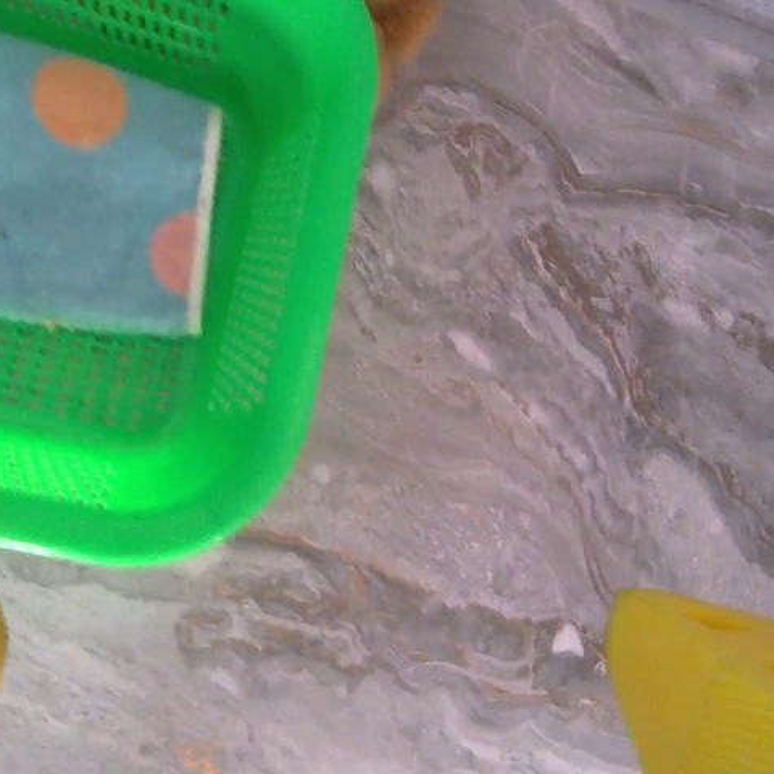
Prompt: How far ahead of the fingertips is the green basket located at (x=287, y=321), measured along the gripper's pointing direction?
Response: 16.4 centimetres

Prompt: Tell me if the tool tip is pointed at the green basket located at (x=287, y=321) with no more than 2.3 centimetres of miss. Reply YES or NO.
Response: YES

